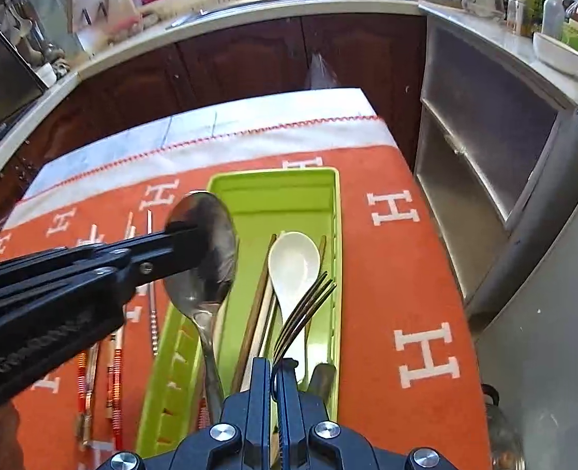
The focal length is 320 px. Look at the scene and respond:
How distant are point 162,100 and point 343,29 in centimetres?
61.4

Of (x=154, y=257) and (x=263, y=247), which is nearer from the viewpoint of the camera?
(x=154, y=257)

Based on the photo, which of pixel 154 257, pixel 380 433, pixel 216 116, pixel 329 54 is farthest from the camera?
pixel 329 54

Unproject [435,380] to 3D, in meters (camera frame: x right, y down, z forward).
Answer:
(0.111, 0.102, 0.198)

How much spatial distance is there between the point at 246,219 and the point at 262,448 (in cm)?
26.5

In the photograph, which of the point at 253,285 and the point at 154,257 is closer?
the point at 154,257

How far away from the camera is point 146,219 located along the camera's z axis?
13.80 inches

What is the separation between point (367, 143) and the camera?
15.40 inches

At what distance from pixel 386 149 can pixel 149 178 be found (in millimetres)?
314

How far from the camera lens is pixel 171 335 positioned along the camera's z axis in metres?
0.21

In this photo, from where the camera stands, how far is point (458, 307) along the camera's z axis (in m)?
0.23

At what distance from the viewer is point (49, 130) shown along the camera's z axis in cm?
68.6

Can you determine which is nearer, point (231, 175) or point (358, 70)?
point (231, 175)

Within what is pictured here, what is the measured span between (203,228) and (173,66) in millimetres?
935

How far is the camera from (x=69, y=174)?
487mm

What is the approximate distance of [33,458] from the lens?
0.17 meters

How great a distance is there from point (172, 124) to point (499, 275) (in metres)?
0.77

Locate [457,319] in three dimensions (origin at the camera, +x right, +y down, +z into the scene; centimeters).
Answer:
(13.9, 6.3, 22.8)

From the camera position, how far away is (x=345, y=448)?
0.212ft

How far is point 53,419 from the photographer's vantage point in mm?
201

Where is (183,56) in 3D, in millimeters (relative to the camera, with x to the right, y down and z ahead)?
(-310, -571, 839)

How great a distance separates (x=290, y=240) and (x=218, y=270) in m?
0.11

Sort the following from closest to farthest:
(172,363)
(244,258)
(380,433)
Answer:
(380,433) < (172,363) < (244,258)
